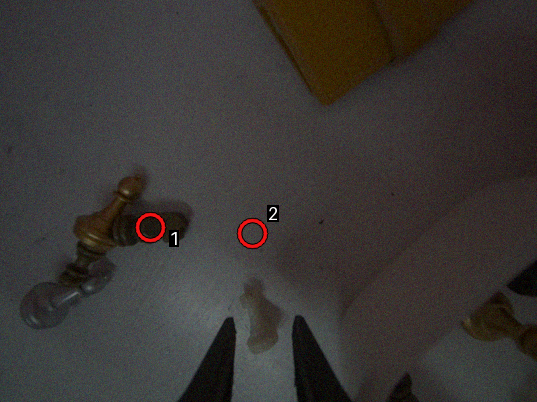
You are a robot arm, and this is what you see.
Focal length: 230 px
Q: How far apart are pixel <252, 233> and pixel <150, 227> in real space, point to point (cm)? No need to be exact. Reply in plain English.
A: I get 6cm.
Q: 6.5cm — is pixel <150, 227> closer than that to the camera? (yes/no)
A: no
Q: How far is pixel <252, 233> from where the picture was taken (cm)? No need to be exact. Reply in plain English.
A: Its depth is about 13cm.
